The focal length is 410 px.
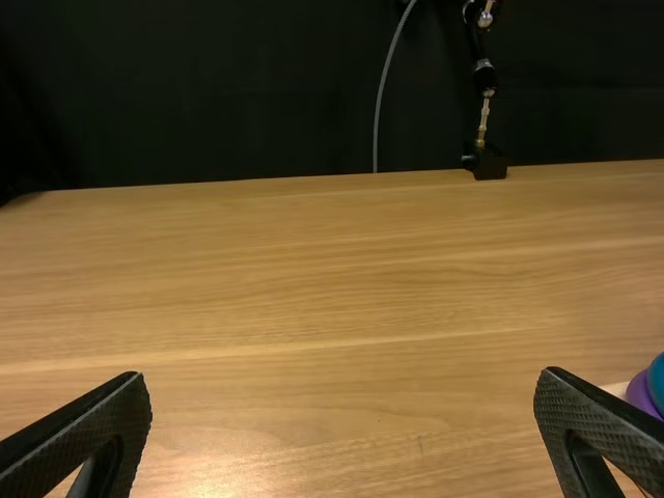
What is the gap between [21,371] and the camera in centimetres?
29.3

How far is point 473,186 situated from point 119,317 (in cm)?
46.0

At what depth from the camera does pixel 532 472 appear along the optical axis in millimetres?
222

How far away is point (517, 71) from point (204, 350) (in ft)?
2.111

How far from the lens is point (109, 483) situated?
67 millimetres

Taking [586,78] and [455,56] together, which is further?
[586,78]

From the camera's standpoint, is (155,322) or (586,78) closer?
(155,322)

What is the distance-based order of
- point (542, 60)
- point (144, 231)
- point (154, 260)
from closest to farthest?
point (154, 260)
point (144, 231)
point (542, 60)

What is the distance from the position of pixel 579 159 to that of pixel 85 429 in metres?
0.850

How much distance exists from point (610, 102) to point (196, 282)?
28.72 inches

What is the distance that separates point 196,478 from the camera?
0.224 meters

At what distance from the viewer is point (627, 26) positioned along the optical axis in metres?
0.630

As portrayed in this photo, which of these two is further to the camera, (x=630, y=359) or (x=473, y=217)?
(x=473, y=217)

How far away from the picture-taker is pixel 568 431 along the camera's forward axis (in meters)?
0.070

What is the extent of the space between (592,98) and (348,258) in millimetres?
568

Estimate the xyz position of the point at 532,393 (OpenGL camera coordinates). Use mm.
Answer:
(131, -97, -267)

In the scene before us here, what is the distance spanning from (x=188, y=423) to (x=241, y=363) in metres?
0.055

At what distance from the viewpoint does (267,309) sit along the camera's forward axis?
1.144ft

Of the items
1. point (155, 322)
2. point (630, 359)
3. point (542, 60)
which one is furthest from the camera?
point (542, 60)

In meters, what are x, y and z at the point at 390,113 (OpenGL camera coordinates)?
(0.089, 0.217, -0.658)

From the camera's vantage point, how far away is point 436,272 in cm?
38.9

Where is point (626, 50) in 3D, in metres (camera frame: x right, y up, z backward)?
(0.468, 0.317, -0.647)

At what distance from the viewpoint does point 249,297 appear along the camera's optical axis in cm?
36.4
